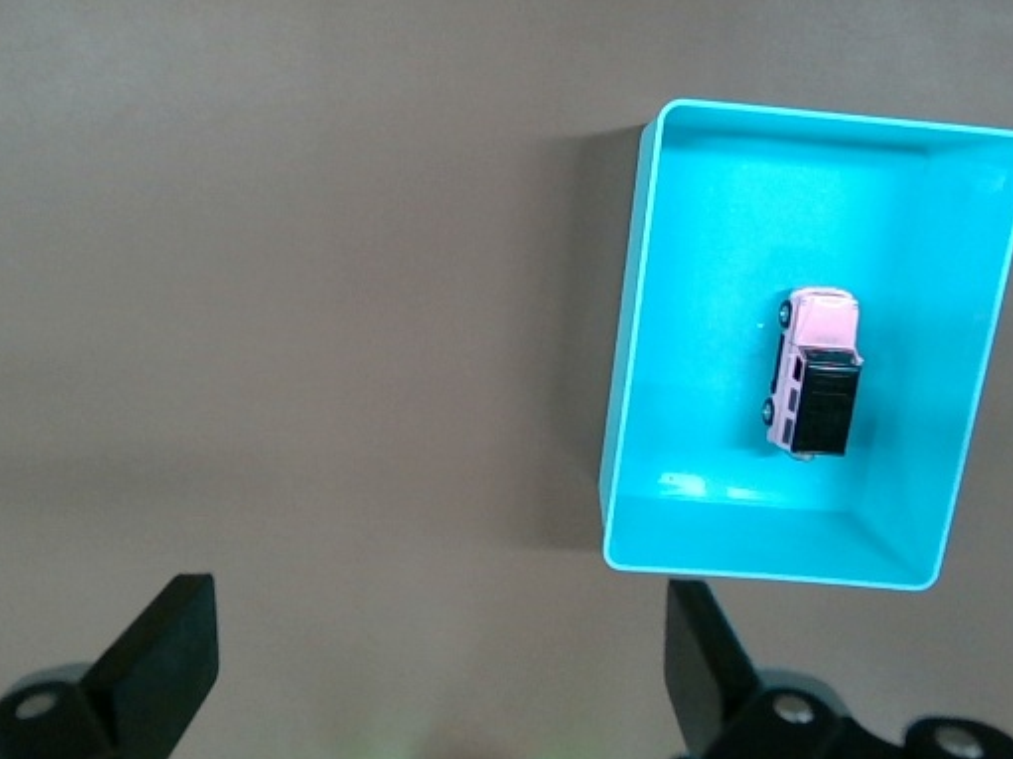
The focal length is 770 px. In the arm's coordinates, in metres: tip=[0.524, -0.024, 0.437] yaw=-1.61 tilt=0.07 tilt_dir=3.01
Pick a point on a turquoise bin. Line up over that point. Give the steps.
Turquoise bin: at (628, 354)
Where the gripper would land: (482, 294)
Offset right in the picture ≈ 0.095 m
Offset up in the picture ≈ -0.027 m
Picture right, in the arm's axes = (cos(yaw), sin(yaw)) = (cos(-1.61), sin(-1.61)) = (-0.039, -0.999)
Picture up, in the arm's axes = (-sin(yaw), cos(yaw)) = (0.999, -0.039)
Move = offset right × picture right + offset up × picture up = 0.095 × (-0.039, -0.999) + (-0.027) × (0.999, -0.039) = (-0.031, -0.094) m
Goal = tip + move = (0.524, -0.024) + (-0.031, -0.094) = (0.493, -0.118) m
Distance to move = √((-0.031)² + (-0.094)²) = 0.099 m
Lined up already (within 0.02 m)? 0.099 ≥ 0.02, so no
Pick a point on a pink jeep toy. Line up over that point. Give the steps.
Pink jeep toy: at (815, 374)
Where the gripper would land: (482, 294)
Offset right in the picture ≈ 0.236 m
Offset up in the picture ≈ -0.054 m
Picture right, in the arm's axes = (cos(yaw), sin(yaw)) = (cos(-1.61), sin(-1.61)) = (-0.039, -0.999)
Picture up, in the arm's axes = (-sin(yaw), cos(yaw)) = (0.999, -0.039)
Move = offset right × picture right + offset up × picture up = 0.236 × (-0.039, -0.999) + (-0.054) × (0.999, -0.039) = (-0.063, -0.234) m
Goal = tip + move = (0.524, -0.024) + (-0.063, -0.234) = (0.461, -0.258) m
Distance to move = √((-0.063)² + (-0.234)²) = 0.242 m
Lined up already (within 0.02 m)? 0.242 ≥ 0.02, so no
